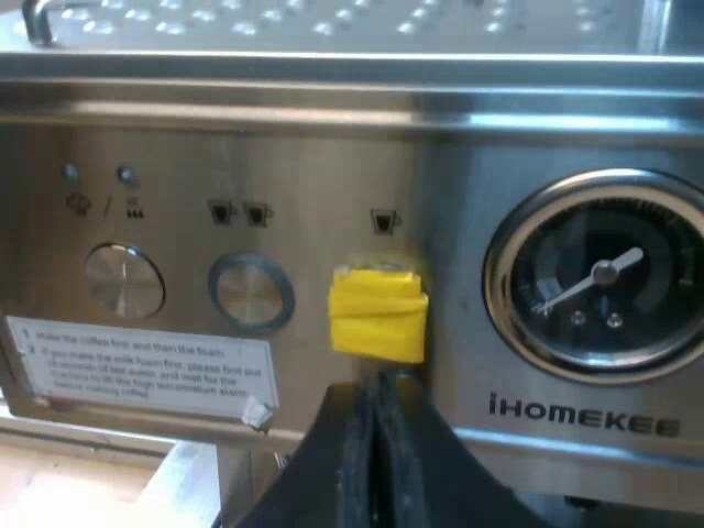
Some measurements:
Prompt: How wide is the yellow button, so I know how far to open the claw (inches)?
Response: about 0.8 inches

